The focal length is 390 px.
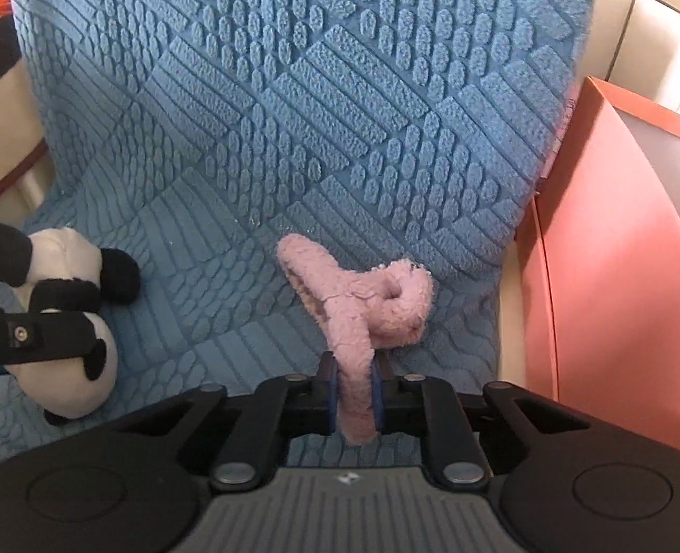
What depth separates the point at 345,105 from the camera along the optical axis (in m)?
0.179

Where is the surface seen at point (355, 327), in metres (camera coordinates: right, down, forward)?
(0.005, 0.017, 0.128)

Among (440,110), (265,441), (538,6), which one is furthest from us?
(440,110)

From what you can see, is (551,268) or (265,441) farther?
(551,268)

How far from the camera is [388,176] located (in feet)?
0.636

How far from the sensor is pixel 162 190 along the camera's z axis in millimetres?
235

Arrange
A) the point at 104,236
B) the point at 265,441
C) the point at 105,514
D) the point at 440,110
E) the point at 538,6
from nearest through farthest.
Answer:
1. the point at 105,514
2. the point at 265,441
3. the point at 538,6
4. the point at 440,110
5. the point at 104,236

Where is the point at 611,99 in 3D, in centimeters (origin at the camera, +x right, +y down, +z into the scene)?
(13.9, -9.2, 15.1)

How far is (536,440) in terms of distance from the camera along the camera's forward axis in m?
0.063

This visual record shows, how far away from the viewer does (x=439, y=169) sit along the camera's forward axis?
18.4 cm

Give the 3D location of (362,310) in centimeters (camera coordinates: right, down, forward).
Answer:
(0.8, 1.2, 13.7)

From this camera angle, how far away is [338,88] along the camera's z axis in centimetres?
17.4

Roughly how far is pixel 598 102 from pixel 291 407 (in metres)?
0.178

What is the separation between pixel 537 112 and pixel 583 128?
0.027m

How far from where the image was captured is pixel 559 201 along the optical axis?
173 mm

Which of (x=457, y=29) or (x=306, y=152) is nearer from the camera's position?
(x=457, y=29)

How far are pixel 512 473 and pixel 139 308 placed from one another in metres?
0.203

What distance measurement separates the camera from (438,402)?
3.33 inches

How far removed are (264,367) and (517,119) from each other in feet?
0.541

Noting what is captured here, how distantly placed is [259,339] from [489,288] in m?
0.126

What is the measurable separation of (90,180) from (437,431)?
0.936 feet

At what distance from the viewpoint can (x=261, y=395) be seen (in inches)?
3.47

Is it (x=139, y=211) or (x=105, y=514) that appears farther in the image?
(x=139, y=211)
